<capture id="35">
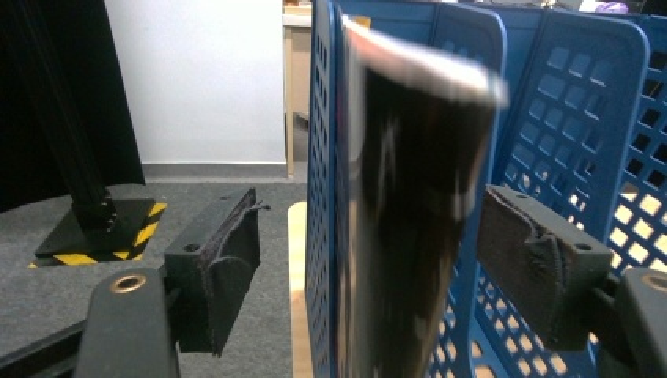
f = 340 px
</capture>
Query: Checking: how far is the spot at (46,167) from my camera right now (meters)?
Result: Approximately 1.20 meters.
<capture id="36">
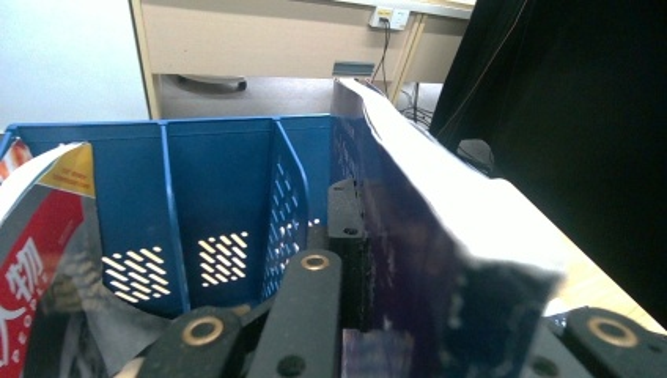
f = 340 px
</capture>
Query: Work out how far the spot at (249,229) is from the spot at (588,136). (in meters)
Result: Approximately 1.48 meters.
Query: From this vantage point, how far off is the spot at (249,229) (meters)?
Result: That's 0.35 meters.
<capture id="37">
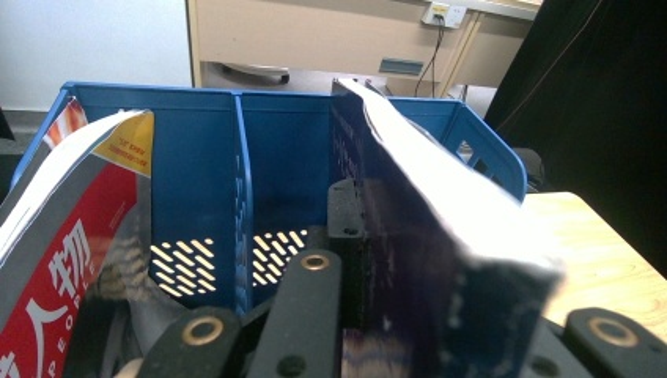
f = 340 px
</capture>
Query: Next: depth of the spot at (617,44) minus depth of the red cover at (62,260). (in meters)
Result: It's 1.18 meters deeper.
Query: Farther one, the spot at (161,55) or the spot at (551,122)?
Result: the spot at (551,122)
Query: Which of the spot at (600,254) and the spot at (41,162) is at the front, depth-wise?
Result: The spot at (41,162) is closer.
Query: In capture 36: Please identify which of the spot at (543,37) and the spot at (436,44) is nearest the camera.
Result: The spot at (543,37), by the look of it.
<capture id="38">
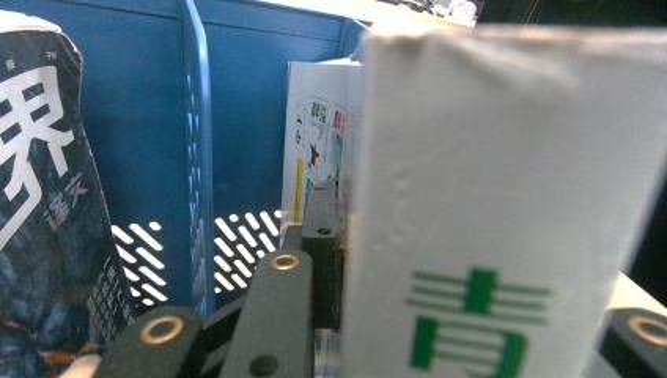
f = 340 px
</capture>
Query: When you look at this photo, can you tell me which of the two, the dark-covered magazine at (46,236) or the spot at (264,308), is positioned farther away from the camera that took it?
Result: The dark-covered magazine at (46,236) is more distant.
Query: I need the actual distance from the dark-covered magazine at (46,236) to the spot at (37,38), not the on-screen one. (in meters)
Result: Best guess: 0.07 meters.
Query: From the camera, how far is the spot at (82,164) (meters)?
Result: Maybe 0.14 meters.
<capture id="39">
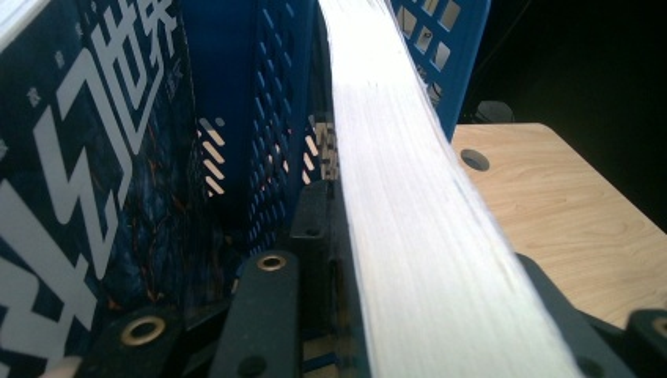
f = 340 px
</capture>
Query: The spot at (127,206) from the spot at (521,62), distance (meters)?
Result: approx 1.78 meters
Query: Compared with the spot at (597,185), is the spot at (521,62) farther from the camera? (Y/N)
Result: Y
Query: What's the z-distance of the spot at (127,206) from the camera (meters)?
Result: The spot at (127,206) sits about 0.10 meters away.
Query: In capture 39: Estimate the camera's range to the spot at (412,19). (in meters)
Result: About 0.20 meters.
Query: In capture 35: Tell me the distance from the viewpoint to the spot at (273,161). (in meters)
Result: Approximately 1.63 meters.
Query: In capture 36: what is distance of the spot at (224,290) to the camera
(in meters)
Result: Looks like 0.41 meters.
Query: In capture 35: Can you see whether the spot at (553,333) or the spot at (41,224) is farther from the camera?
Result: Probably the spot at (41,224).
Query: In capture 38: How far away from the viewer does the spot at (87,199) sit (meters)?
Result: Looks like 0.15 meters.
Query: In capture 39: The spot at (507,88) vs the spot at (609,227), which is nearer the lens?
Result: Looks like the spot at (609,227).
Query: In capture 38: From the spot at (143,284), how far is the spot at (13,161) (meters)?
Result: Somewhere around 0.16 meters.
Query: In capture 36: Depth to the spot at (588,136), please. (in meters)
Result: Estimated at 1.33 meters.
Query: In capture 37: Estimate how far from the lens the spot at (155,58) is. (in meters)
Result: Roughly 1.29 meters.
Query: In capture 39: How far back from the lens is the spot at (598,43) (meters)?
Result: Depth: 1.30 meters.
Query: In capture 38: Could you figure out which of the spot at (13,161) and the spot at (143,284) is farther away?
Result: The spot at (143,284) is deeper.
